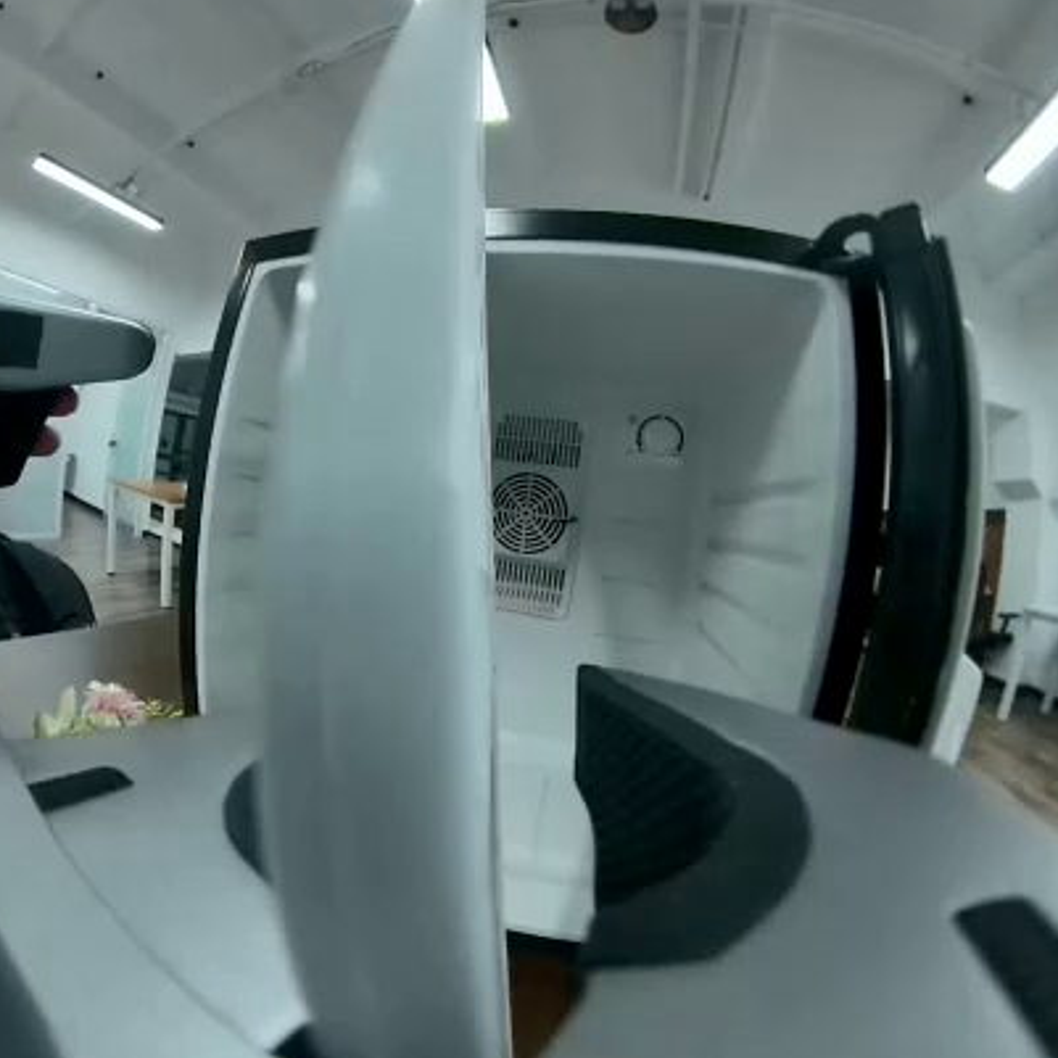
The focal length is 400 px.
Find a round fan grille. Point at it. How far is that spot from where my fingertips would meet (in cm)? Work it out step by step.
Where the fingertips would meet: at (498, 666), depth ≈ 10.7 cm
Round fan grille: at (531, 510), depth ≈ 38.7 cm
Forward = object depth - fingertip depth = 38.7 - 10.7 = 28.0 cm
Right of the fingertips ≈ 1.5 cm
Down from the fingertips ≈ -2.2 cm
Distance = sqrt(forward^2 + right^2 + down^2) = sqrt(28.0^2 + 1.5^2 + (-2.2)^2) = 28.1 cm
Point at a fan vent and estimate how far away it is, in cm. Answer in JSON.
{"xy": [536, 441], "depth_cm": 39.7}
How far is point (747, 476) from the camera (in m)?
0.267
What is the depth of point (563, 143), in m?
2.289
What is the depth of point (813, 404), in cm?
18.6
